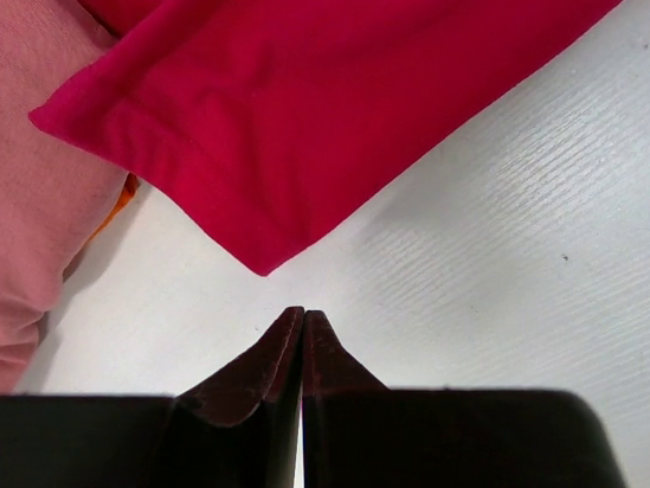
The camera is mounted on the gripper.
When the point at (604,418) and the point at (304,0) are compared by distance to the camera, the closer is the point at (304,0).
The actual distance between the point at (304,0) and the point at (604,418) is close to 8 in.
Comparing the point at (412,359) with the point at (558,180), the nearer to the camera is the point at (558,180).
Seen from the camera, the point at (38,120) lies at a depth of 5 in.
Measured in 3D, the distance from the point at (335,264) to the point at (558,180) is 3 in.
